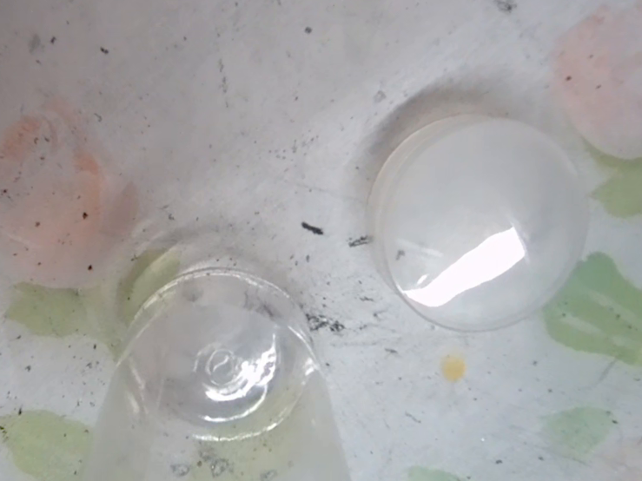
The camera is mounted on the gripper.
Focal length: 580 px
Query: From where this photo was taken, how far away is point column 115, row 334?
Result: 16.9 centimetres
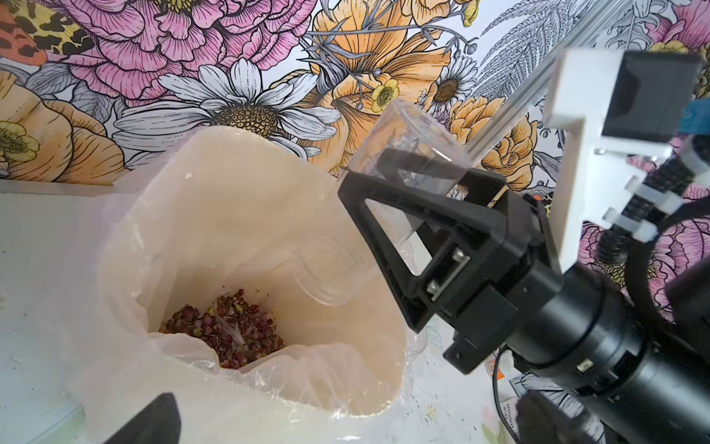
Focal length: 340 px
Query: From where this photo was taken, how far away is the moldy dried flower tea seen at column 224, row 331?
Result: 41.4 centimetres
